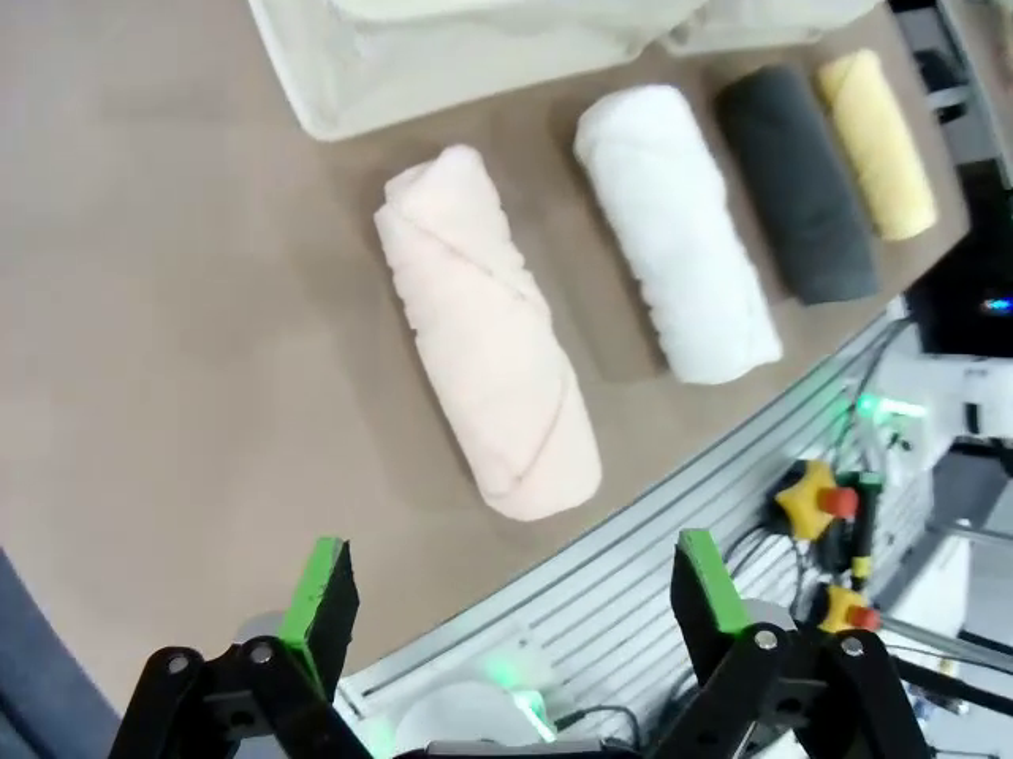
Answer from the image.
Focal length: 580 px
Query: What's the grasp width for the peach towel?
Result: 80 millimetres
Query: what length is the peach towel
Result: 210 millimetres
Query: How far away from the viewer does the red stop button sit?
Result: 636 millimetres
